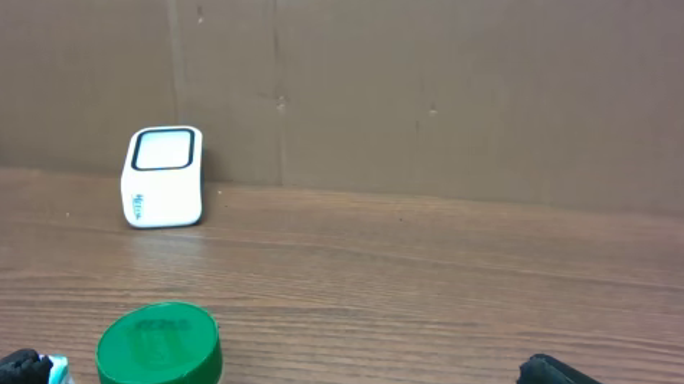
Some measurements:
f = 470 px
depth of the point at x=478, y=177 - 61.4 centimetres.
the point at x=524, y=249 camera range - 51.3 centimetres.
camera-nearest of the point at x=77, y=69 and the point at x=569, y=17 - The point at x=569, y=17.
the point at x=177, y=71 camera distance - 61.3 centimetres.
